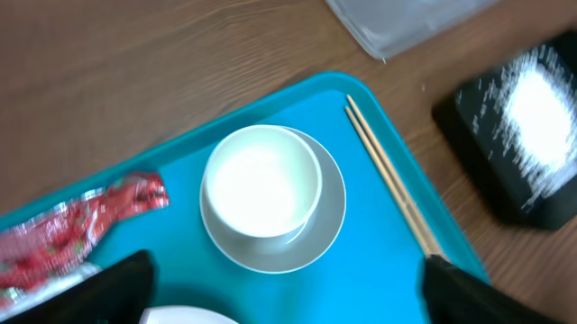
Give me the depth of the spot at (513, 253). Roughly is fine.
=> Its depth is about 13 in.
I need to know which is nearer the camera, the spot at (200, 164) or the spot at (559, 265).
=> The spot at (200, 164) is the nearer one.
How far is the spot at (399, 145) from me, looking through this camera? Roughly is fine.
=> Looks like 12 in.
Compute the norm of the vector from the spot at (356, 248) to the spot at (56, 254). Roughly is fine.
=> I get 10 in.
